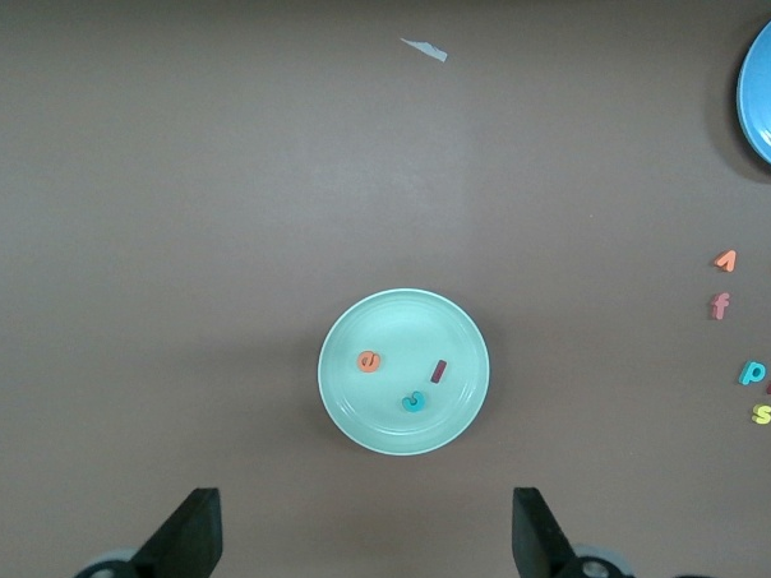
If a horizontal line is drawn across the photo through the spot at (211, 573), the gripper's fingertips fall above it.
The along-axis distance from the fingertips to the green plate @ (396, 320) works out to 42 centimetres.
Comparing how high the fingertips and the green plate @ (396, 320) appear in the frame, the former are lower.
